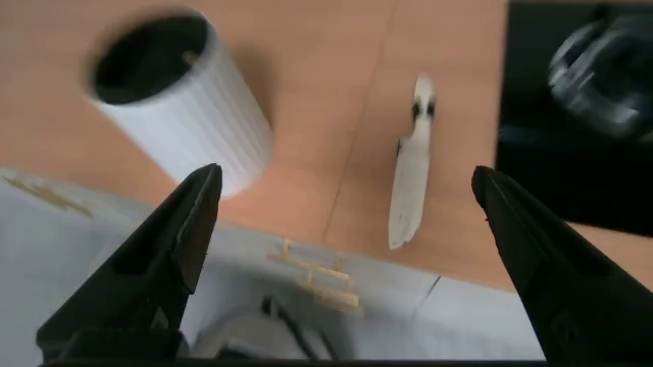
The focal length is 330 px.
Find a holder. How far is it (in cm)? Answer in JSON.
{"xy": [180, 102], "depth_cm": 33.0}
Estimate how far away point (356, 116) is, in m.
0.54
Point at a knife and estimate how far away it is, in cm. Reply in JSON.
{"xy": [410, 178], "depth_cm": 45.8}
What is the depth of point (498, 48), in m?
0.57
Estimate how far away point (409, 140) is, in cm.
48.9
